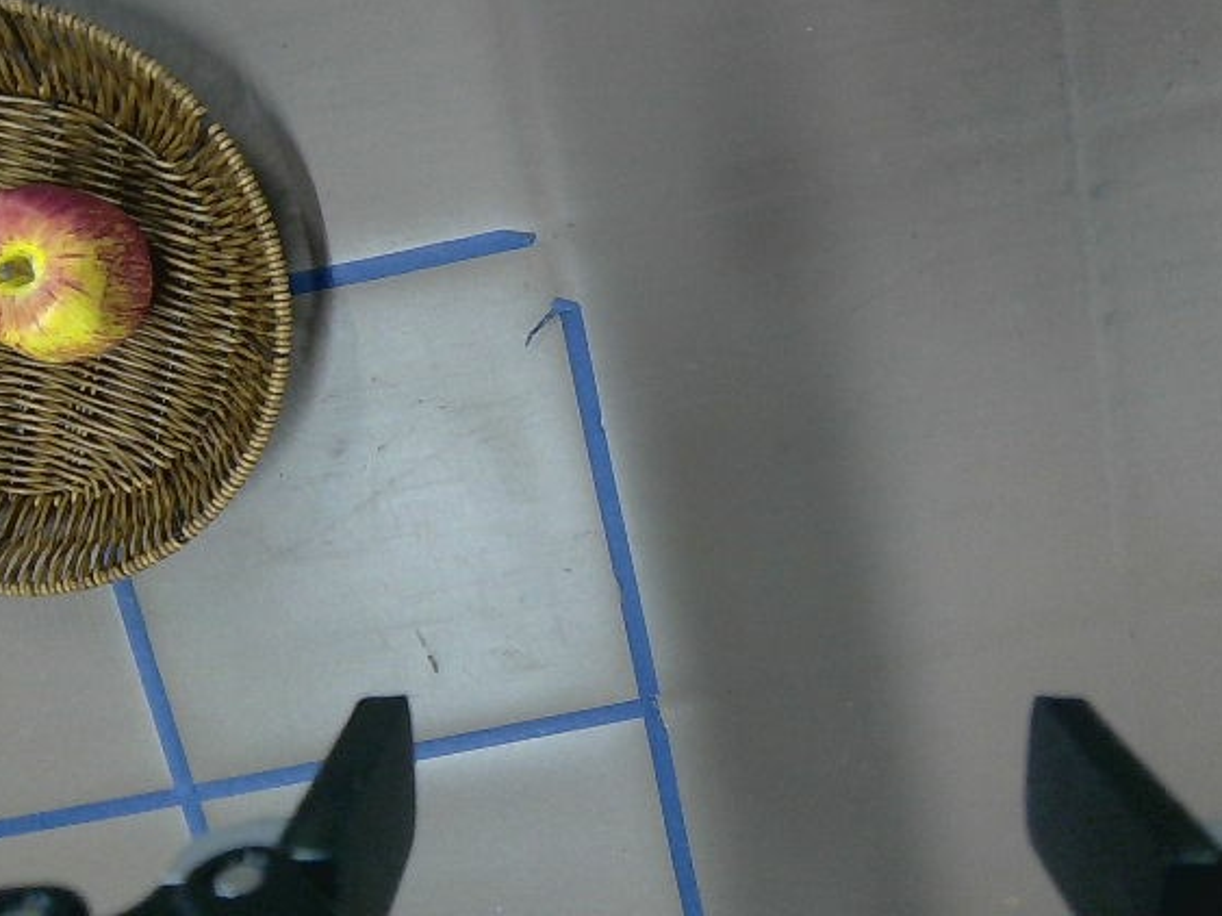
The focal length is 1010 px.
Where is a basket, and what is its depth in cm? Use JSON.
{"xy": [68, 476], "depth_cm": 46.7}
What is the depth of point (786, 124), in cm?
44.5
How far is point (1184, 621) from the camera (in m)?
0.505
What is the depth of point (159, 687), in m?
0.499
